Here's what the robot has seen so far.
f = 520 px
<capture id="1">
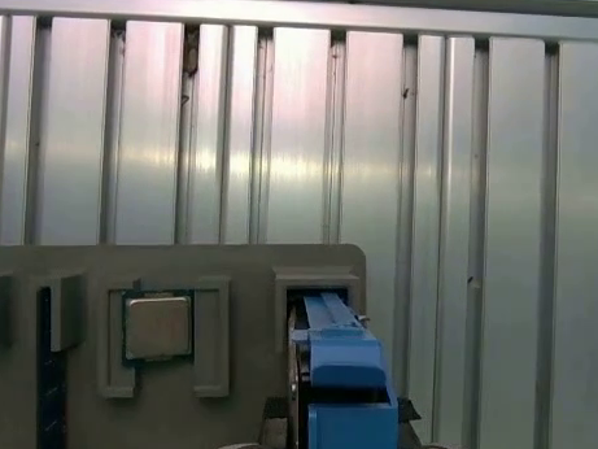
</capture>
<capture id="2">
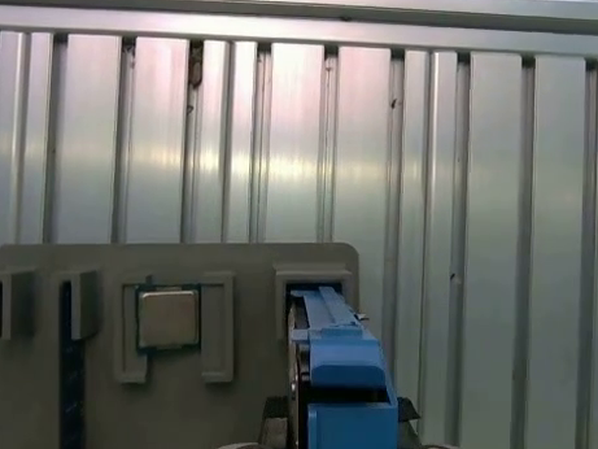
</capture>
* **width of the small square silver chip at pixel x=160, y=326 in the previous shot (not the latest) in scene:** 32 mm
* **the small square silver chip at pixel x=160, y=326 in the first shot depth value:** 257 mm
